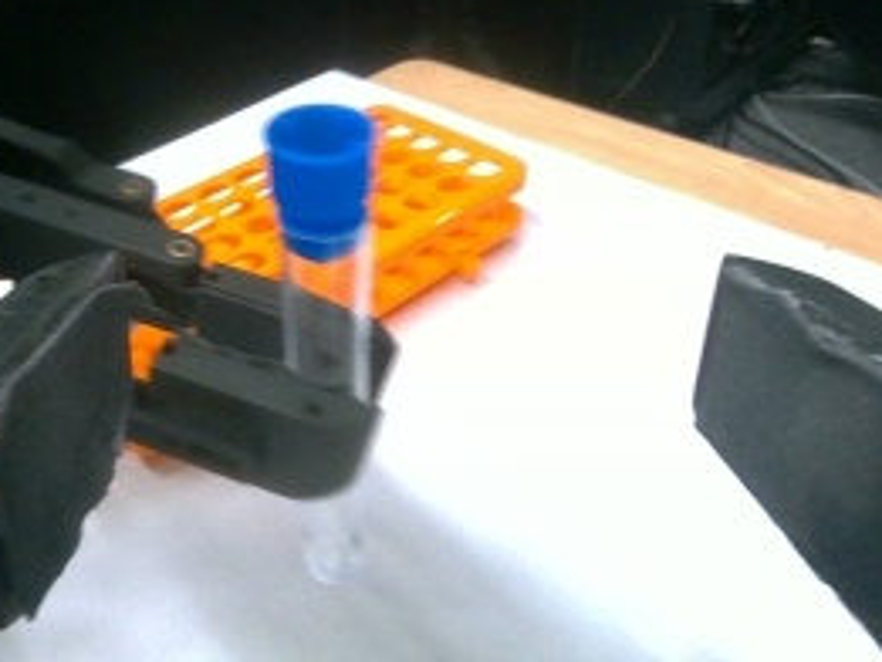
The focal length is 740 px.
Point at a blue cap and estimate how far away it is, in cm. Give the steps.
Pixel: (319, 133)
Endpoints: (321, 106), (321, 258)
Apparent size = 258 - 106 = 152 px
Real size ~ 2.2 cm
Distance from the camera = focal length * real size / apparent size = 740 * 2.2 / 152 = 10.7 cm
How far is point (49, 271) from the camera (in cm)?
8.6
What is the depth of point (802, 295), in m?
0.079
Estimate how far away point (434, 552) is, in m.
0.266
